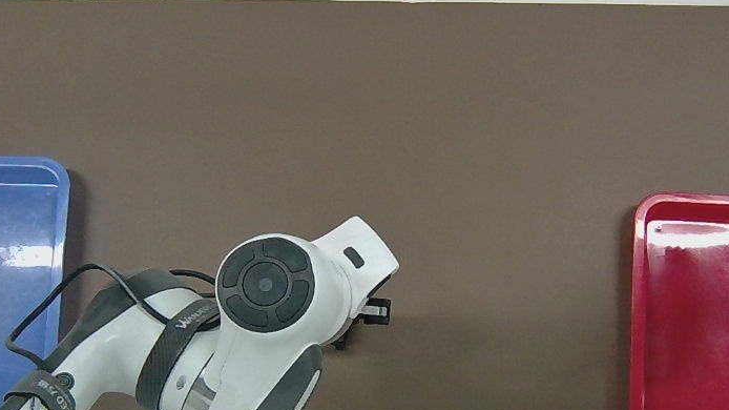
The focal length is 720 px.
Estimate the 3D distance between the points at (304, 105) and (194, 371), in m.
0.457
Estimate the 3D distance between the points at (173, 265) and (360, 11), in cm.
39.0
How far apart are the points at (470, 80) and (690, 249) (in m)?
0.336
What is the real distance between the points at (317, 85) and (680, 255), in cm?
48.5
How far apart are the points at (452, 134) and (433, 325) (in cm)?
23.6
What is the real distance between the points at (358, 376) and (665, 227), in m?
0.409
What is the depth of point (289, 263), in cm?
50.9
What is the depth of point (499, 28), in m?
0.891
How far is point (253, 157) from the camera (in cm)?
88.0
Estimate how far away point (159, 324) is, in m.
0.541
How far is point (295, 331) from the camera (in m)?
0.512
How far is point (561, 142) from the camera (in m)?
0.881
